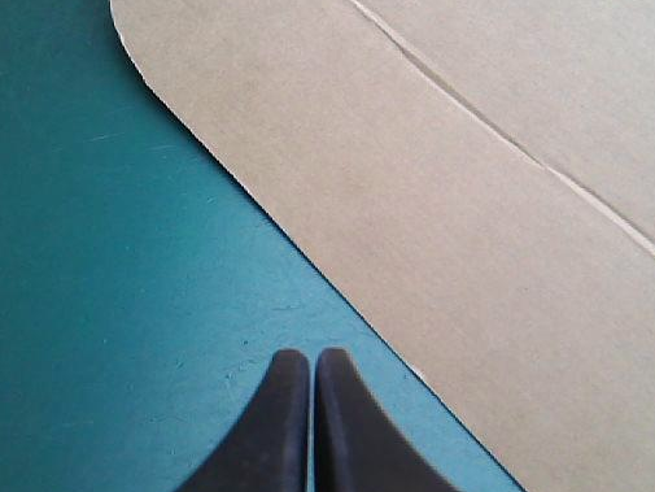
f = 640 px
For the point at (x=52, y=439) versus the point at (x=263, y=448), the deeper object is the point at (x=52, y=439).
